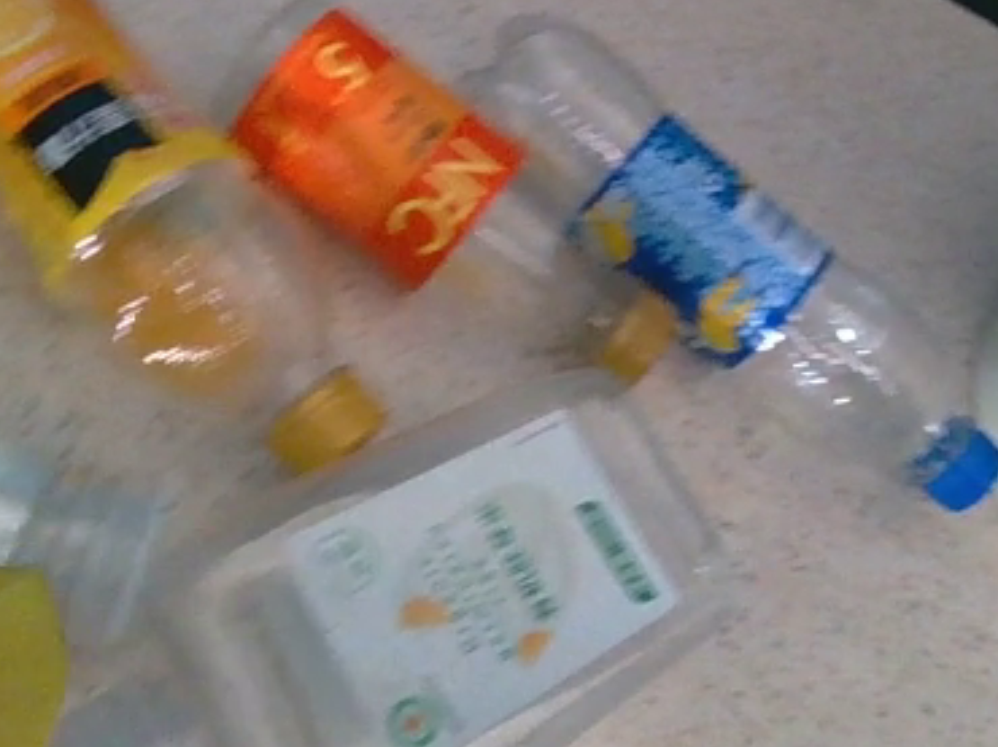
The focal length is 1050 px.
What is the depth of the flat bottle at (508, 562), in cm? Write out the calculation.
Real size ≈ 13.3 cm
Edge pixels: (230, 740), (669, 461)
Apparent size = √((669 − 230)² + (740 − 461)²) = 520 px
Depth = focal length × real size ÷ apparent size = 1050 × 13.3 ÷ 520 = 26.9 cm
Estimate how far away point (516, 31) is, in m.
0.371
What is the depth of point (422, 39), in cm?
42.2
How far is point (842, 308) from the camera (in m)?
0.360
